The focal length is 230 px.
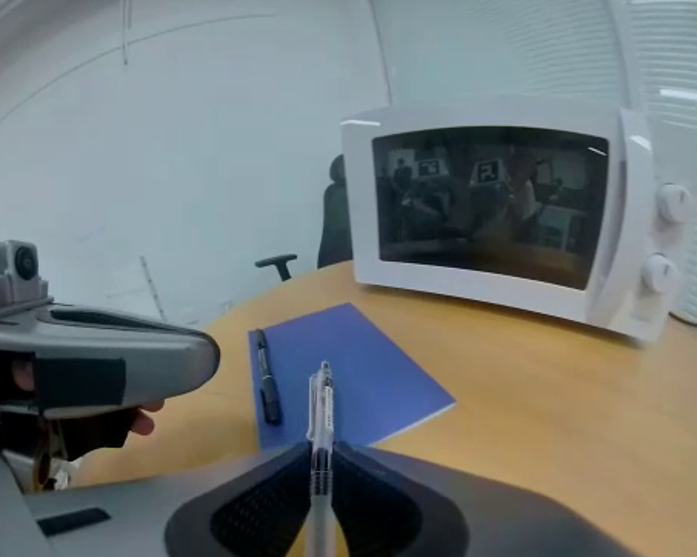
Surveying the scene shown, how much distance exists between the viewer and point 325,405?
0.412 feet

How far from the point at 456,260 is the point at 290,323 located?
0.765ft

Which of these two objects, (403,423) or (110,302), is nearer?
(403,423)

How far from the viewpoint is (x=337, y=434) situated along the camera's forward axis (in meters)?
0.138

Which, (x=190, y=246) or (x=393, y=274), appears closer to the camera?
(x=393, y=274)

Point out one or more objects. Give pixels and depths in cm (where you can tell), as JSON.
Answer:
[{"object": "clear pen", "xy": [320, 539]}, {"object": "counter", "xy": [605, 423]}, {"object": "black pen", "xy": [265, 377], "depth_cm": 19.1}]

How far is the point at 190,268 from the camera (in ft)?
4.028

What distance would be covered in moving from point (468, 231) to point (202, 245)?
1393 mm

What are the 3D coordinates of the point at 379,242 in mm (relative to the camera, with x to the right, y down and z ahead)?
(44, -52, 337)

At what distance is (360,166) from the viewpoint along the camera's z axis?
1.022 ft

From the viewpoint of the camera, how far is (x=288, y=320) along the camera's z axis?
12.15 inches

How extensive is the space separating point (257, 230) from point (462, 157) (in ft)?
4.237

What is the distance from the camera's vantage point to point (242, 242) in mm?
1325

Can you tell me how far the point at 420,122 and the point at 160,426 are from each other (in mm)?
422

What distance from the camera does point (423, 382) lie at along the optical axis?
181 millimetres

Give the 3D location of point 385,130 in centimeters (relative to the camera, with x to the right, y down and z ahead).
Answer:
(4.8, -18.7, 27.8)

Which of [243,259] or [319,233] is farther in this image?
[319,233]

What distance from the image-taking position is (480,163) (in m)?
0.240
